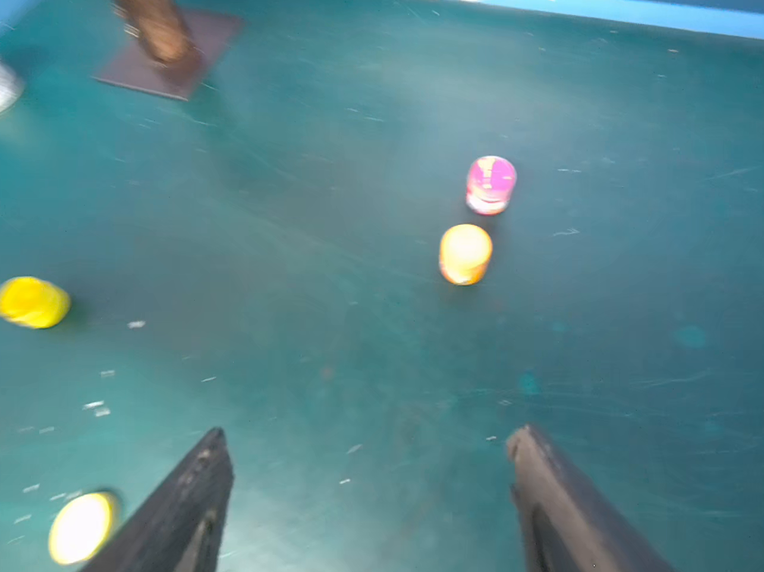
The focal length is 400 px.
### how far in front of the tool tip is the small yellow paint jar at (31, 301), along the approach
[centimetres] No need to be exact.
20 centimetres

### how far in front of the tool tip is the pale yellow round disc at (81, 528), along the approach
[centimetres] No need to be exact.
9 centimetres

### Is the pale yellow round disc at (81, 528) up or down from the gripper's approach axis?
Down

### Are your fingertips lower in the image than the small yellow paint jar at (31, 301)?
Yes

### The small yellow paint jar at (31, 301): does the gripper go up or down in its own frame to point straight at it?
Down

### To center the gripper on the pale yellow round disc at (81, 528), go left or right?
Left

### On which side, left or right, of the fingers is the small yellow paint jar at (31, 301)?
Left

